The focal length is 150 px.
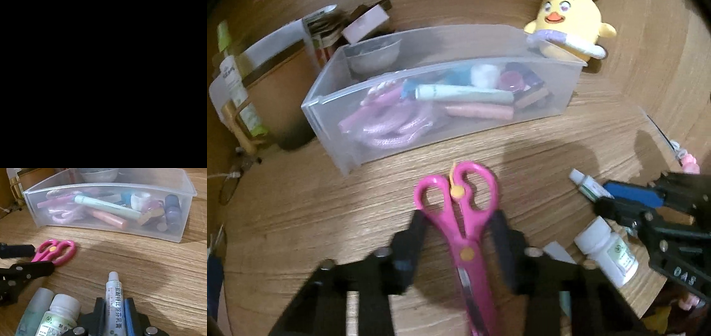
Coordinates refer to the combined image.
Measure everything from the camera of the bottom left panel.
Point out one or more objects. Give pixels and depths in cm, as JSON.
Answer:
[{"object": "small white ointment tube", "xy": [115, 318], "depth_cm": 9.6}, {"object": "wood-grain worktop", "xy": [198, 287], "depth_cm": 12.5}, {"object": "frosted pale teal bottle", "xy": [32, 318], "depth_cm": 11.2}]

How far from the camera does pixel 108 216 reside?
0.196 m

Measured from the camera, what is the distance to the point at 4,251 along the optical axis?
0.527ft

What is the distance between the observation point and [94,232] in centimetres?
22.0

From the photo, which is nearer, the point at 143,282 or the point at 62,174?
the point at 143,282

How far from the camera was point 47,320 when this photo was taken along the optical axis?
0.306ft

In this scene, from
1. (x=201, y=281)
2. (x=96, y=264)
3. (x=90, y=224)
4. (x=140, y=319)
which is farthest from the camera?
(x=90, y=224)

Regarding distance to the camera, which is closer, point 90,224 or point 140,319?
point 140,319

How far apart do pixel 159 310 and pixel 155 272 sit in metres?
0.045

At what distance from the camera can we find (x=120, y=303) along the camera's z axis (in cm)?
10.9

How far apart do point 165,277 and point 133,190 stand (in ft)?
0.337

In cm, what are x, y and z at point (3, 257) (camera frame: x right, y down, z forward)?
(-13.3, 0.3, 16.3)

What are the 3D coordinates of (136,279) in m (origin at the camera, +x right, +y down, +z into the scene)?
(0.034, 0.028, 0.146)

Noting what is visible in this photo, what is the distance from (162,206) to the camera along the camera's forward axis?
155mm

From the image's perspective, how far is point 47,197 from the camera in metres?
0.209

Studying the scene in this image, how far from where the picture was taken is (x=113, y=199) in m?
0.175

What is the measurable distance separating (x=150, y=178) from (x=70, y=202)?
7.00 inches

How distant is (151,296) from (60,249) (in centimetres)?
13.1
